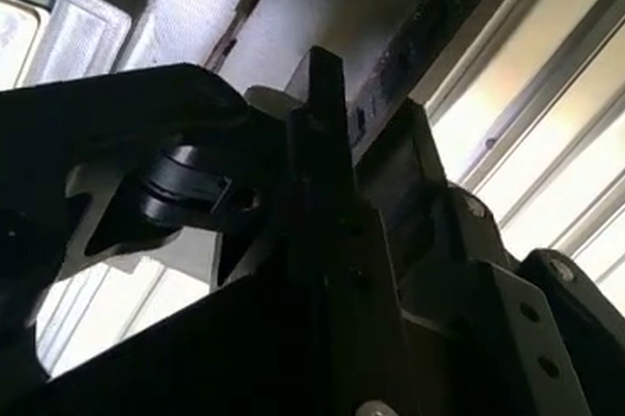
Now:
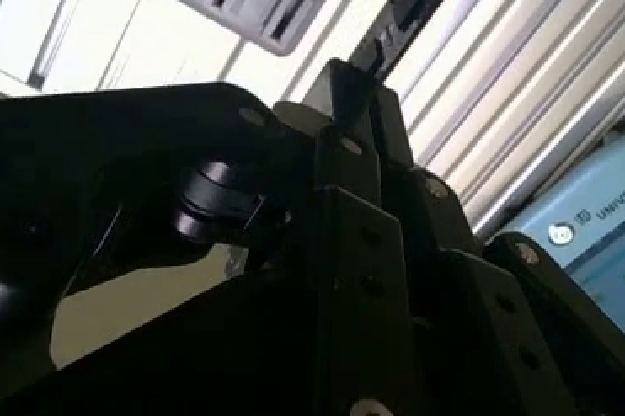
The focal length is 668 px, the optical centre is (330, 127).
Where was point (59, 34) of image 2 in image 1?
out of view
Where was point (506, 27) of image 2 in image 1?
out of view
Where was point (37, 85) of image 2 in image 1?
out of view
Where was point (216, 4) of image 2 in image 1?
hidden
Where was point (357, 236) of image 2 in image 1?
on the gripper
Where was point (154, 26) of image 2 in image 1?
hidden
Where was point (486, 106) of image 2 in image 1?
out of view
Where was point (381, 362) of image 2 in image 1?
on the gripper
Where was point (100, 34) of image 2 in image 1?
out of view
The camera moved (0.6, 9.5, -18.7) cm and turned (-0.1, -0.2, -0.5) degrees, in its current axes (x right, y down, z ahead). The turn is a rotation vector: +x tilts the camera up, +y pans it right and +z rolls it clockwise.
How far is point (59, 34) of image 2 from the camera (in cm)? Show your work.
Same point in image 1: out of view, so can't triangulate
Depth ≈ 39.7 cm
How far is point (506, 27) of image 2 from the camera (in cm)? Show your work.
Same point in image 1: out of view, so can't triangulate
Depth ≈ 38.8 cm
